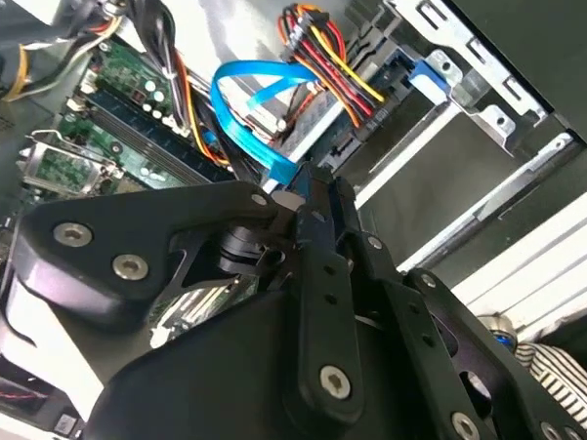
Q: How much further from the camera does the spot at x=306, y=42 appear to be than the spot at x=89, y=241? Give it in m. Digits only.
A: 0.094
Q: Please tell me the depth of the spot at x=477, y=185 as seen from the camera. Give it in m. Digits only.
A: 0.199
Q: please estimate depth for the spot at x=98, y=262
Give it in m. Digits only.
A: 0.068
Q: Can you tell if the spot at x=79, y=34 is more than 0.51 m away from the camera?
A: No
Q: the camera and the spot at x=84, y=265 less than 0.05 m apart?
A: No
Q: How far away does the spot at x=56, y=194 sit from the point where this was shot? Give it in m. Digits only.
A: 0.365
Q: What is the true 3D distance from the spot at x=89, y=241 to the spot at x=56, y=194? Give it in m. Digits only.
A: 0.350
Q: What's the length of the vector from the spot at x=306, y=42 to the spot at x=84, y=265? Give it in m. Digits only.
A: 0.136
